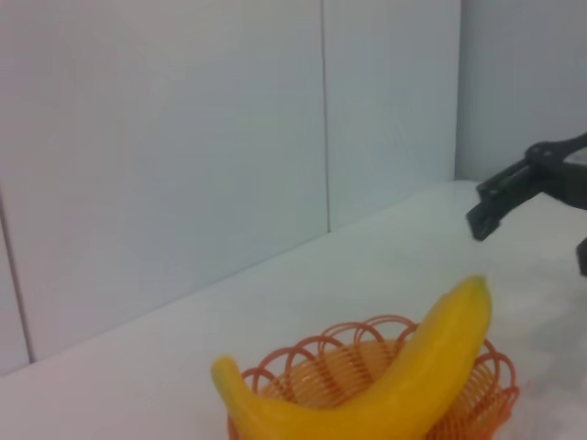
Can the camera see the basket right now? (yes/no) Yes.
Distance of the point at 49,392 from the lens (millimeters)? 409 mm.
